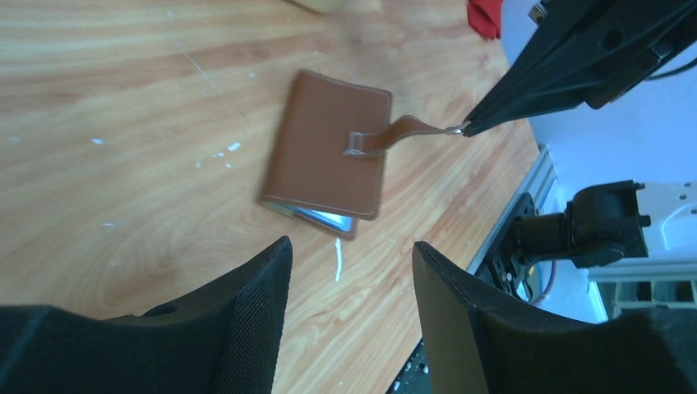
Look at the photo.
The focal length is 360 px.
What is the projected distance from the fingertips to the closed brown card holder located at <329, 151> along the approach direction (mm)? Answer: Looks like 90 millimeters.
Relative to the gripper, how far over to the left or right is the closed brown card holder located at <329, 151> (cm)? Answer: 2 centimeters to the left, roughly.
